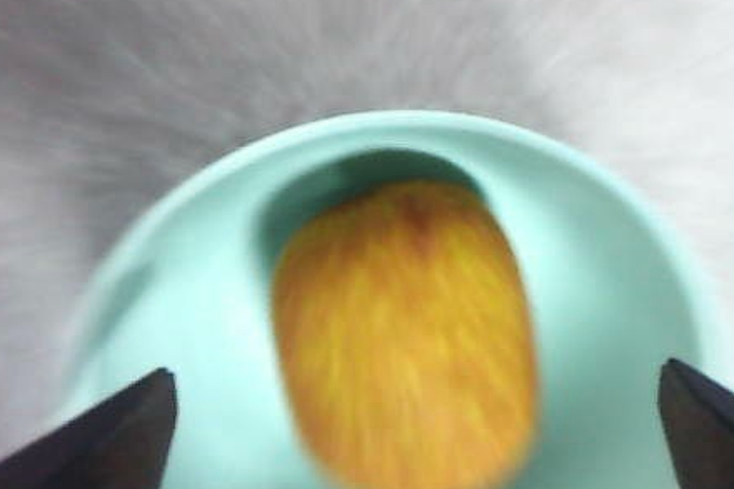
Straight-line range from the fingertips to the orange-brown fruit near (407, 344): 1.9 centimetres.
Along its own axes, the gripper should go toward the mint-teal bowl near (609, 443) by 4.8 centimetres right and 5.6 centimetres down.
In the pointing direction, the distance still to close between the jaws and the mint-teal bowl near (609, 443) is 5.7 centimetres.
